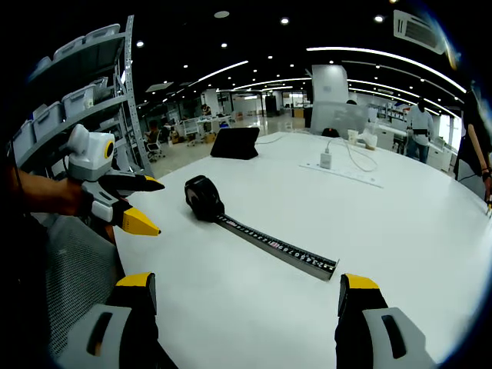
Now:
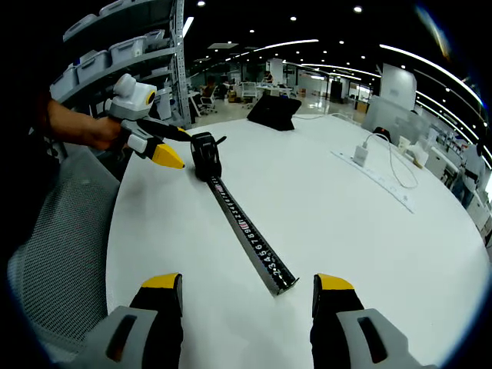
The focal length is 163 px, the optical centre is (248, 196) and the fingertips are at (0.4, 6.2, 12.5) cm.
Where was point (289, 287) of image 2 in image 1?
[334, 270]
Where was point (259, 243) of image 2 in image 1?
[295, 252]
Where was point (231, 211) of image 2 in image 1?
[256, 238]
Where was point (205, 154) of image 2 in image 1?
[209, 196]
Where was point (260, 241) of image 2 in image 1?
[295, 250]
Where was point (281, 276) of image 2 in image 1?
[325, 265]
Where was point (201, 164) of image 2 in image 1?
[202, 207]
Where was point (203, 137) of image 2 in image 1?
[201, 181]
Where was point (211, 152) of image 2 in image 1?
[214, 193]
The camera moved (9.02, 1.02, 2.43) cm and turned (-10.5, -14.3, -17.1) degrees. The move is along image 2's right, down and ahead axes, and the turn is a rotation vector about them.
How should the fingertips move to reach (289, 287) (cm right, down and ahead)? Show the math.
In image 1: (334, 270)
Lens distortion: too large to triangulate
Estimated depth ≈ 15.0 cm
Right of the camera ≈ 4.4 cm
Down from the camera ≈ 9.8 cm
From the fingertips = (right, down, depth) − fingertips = (4.4, 9.8, 15.0) − (0.4, 6.2, 12.5) = (4.0, 3.6, 2.5) cm
Is that point where the fingertips would close? no
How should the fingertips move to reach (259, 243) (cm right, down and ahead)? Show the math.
In image 1: (295, 252)
Lens distortion: small
Without the rotation = (295, 252) rotated by (10.5, 14.3, 17.1) degrees = (323, 242)
Disparity in x = 323 − 259 = 64 px
Pixels from centre = 323 − 248 = 75 px
Depth = (focal length × move right − pixels from centre × move ahead) / disparity = (163 × 9.02 − 75 × 2.43) / 64 = (1470.26 − 182.25) / 64 = 1288.01 / 64 = 20.1 cm
Right of the camera ≈ 1.4 cm
Down from the camera ≈ 6.0 cm
From the fingertips = (right, down, depth) − fingertips = (1.4, 6.0, 20.1) − (0.4, 6.2, 12.5) = (1.0, -0.2, 7.6) cm
Is that point where the fingertips would close? no
